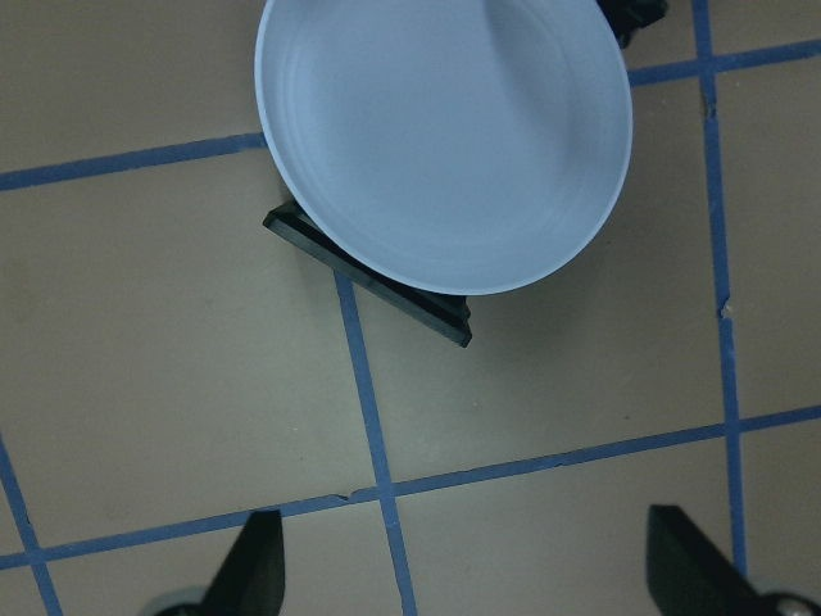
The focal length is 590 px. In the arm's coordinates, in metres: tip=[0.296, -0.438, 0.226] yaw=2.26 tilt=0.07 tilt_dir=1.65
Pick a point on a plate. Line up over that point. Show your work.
Plate: pixel (449, 135)
Where the gripper would land: (415, 347)
Error right in the picture ≈ 0.020 m
Error up in the picture ≈ 0.126 m
Picture right, in the arm's axes = (cos(yaw), sin(yaw)) = (cos(2.26), sin(2.26)) = (-0.636, 0.772)
Picture up, in the arm's axes = (-sin(yaw), cos(yaw)) = (-0.772, -0.636)
Move = error right · picture right + error up · picture up = 0.020 · (-0.636, 0.772) + 0.126 · (-0.772, -0.636) = (-0.110, -0.065) m
Goal = tip + move = (0.296, -0.438) + (-0.110, -0.065) = (0.186, -0.503) m
Distance to move = √((-0.110)² + (-0.065)²) = 0.128 m
Lined up before the move (within 0.02 m)? 0.128 ≥ 0.02, so no
